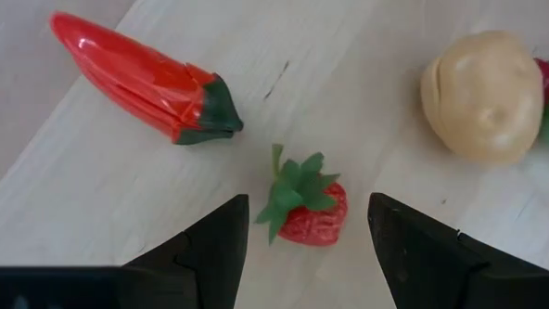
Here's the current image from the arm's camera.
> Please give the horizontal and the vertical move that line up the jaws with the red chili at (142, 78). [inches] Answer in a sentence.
Jog 2.2 inches left and 1.8 inches up.
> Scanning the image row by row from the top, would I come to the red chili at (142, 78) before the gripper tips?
Yes.
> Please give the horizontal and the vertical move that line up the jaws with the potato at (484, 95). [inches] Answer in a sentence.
Jog 2.8 inches right and 1.5 inches up.
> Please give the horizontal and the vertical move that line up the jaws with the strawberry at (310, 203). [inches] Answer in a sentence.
Jog 0.1 inches right and 0.0 inches up.
